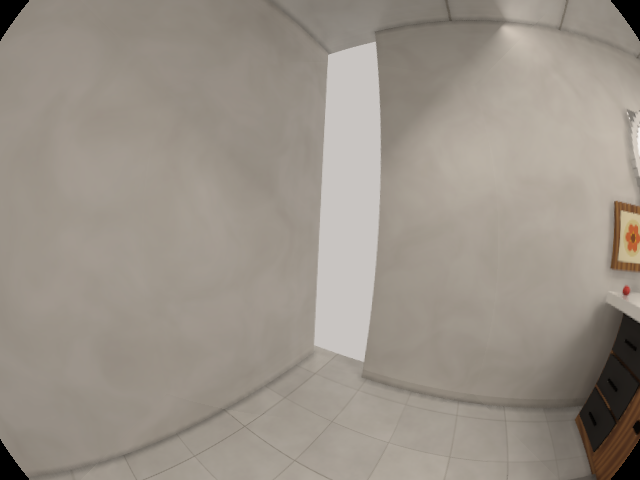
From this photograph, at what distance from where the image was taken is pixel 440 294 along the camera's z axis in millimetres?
1123

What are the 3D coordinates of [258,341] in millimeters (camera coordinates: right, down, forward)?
(-361, 597, 1211)

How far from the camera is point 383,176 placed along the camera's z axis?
1280 mm

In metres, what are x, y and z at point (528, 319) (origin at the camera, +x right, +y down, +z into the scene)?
(1.150, 0.439, 0.821)

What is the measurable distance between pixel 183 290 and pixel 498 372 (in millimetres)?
1742

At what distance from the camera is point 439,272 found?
44.34 inches

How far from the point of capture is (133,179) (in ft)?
1.98

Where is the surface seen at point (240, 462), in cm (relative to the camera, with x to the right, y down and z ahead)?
(-36.3, 101.7, 63.3)

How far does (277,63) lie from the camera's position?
1.09 metres

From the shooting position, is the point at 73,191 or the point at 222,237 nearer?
the point at 73,191

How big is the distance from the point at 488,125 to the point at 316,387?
1.92m

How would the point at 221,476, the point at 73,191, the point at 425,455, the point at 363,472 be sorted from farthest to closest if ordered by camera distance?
the point at 425,455
the point at 363,472
the point at 221,476
the point at 73,191

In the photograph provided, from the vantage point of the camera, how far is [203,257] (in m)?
0.90

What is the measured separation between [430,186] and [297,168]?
2.660ft

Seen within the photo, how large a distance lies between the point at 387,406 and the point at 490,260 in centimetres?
103.9

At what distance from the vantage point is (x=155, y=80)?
0.57 metres

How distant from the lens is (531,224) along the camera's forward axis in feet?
2.70

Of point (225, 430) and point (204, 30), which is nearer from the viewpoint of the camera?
point (204, 30)

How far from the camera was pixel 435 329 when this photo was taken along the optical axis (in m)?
1.14

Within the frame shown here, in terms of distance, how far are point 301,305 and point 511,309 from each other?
135.1 centimetres

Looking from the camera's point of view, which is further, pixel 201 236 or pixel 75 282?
pixel 201 236

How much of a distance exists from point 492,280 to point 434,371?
0.66 m

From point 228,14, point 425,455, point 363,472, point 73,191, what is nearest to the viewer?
point 73,191
